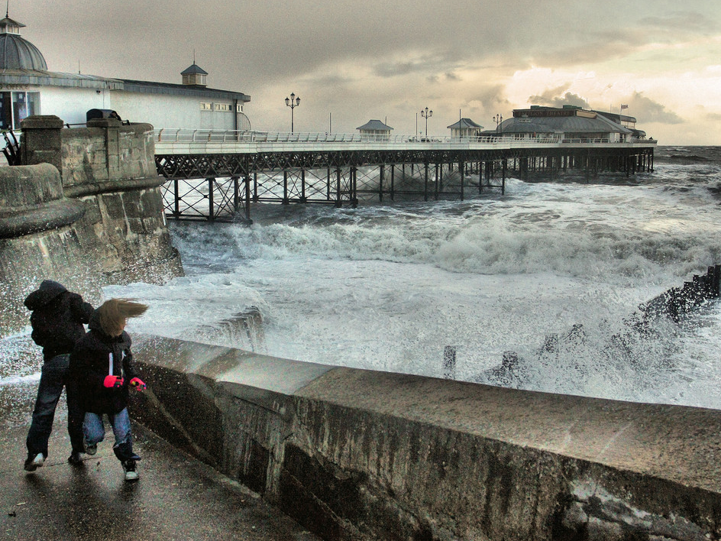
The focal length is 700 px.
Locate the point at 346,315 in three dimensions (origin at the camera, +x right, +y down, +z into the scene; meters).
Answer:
(-0.27, 0.85, 13.36)

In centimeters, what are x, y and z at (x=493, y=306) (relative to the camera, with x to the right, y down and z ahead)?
(273, 75, 1451)

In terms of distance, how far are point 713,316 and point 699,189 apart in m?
50.9

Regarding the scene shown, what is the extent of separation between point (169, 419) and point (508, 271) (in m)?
17.6

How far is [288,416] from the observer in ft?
11.8

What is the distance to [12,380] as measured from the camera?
257 inches

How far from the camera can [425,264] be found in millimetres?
23101

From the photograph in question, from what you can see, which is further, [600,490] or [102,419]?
[102,419]

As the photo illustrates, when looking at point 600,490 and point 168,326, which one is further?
point 168,326

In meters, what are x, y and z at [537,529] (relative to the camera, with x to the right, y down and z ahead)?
(0.66, 0.96, 2.61)

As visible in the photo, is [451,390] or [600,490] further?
[451,390]

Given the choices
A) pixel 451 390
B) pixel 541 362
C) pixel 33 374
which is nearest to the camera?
pixel 451 390

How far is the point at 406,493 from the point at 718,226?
35.5 m

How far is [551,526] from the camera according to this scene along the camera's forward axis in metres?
2.57

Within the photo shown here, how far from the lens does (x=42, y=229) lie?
33.1 ft

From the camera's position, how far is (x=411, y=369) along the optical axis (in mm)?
9507

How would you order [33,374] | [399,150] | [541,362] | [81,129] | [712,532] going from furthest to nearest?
[399,150] > [81,129] > [541,362] > [33,374] > [712,532]

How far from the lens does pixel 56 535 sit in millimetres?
3554

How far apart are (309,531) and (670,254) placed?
75.6 ft

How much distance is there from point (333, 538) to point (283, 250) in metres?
22.2

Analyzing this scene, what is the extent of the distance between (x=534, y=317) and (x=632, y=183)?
2439 inches

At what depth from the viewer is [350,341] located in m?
11.1

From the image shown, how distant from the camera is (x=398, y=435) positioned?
3061 mm
